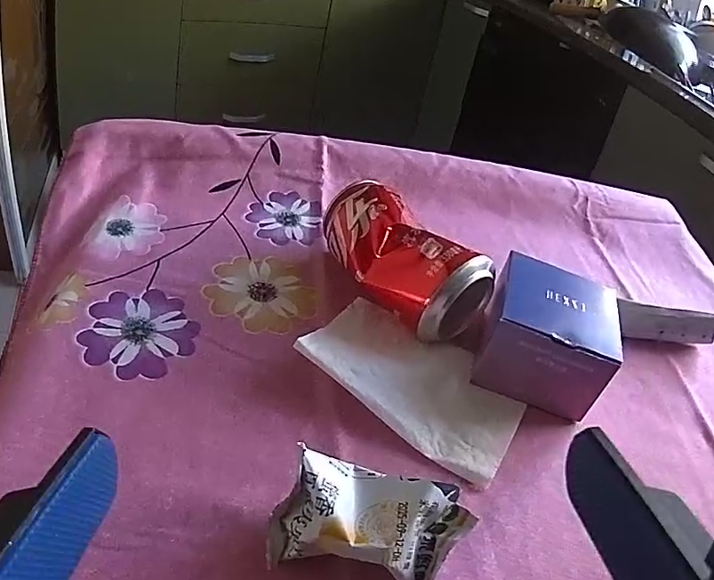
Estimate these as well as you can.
how far behind the purple box at [550, 346], depth-wise, is the spot at [411, 40]?
(A) 143.2cm
(B) 80.9cm
(C) 45.7cm
A

the depth at the spot at [440, 85]?
(A) 87.7cm
(B) 174.5cm
B

How far back from the lens is the flat grey-blue carton at [670, 324]?
(A) 37.6cm
(B) 82.1cm
(C) 17.3cm
(D) 178.9cm
A

closer to camera: the spot at [271, 36] or the crumpled snack wrapper at [368, 524]?
(A) the spot at [271, 36]
(B) the crumpled snack wrapper at [368, 524]
B

